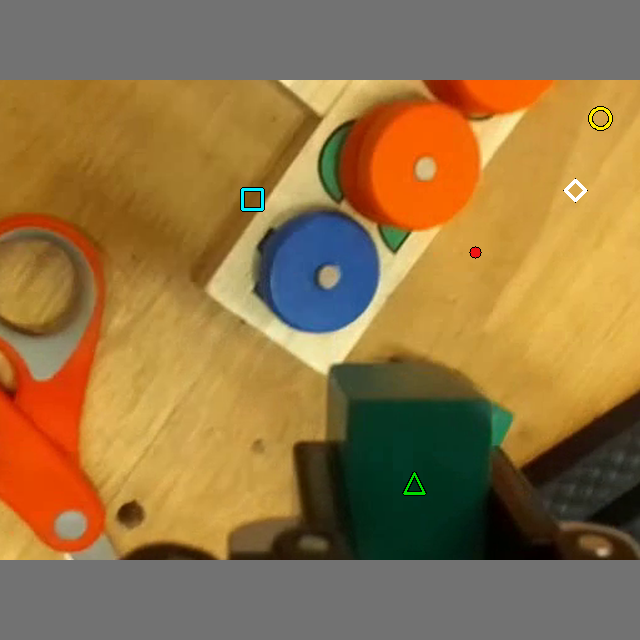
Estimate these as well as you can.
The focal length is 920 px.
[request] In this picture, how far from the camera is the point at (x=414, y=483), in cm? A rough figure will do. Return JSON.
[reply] {"answer_cm": 15}
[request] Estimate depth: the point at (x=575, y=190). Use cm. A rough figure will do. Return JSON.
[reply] {"answer_cm": 33}
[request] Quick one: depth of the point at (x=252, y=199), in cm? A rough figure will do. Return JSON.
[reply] {"answer_cm": 28}
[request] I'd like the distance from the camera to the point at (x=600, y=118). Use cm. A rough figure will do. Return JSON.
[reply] {"answer_cm": 33}
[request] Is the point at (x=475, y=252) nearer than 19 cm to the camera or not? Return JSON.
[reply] {"answer": false}
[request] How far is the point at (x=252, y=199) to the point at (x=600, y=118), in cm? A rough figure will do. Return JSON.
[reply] {"answer_cm": 13}
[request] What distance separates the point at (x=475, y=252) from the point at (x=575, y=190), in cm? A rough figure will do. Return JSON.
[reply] {"answer_cm": 4}
